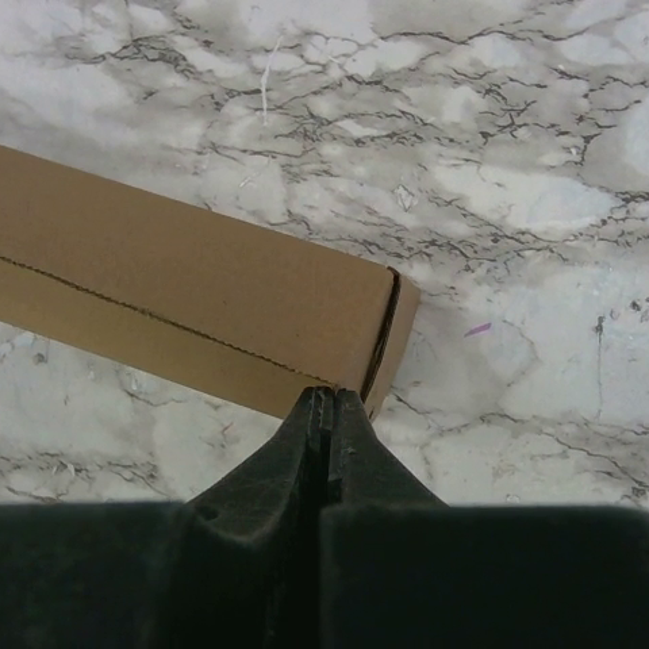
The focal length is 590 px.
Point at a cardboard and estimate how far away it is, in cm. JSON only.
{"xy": [250, 314], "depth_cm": 15.0}
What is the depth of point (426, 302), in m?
0.257
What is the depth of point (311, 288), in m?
0.161
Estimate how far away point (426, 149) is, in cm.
25.4
